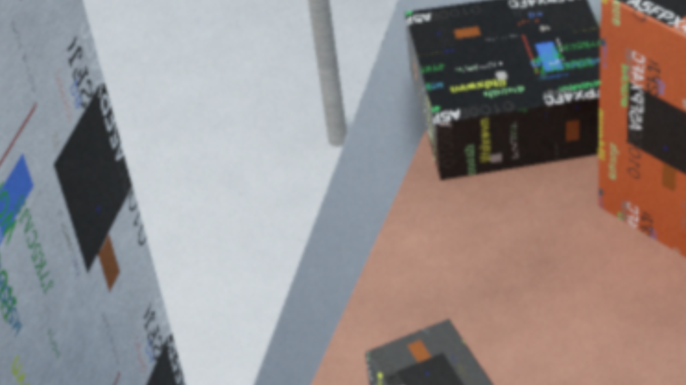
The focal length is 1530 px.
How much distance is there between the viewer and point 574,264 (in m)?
0.853

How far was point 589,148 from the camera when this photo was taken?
913mm

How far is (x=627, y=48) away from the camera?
0.790 metres

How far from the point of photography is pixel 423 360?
1.937 ft

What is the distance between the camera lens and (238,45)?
7.657ft

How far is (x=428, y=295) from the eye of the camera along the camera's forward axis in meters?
0.847
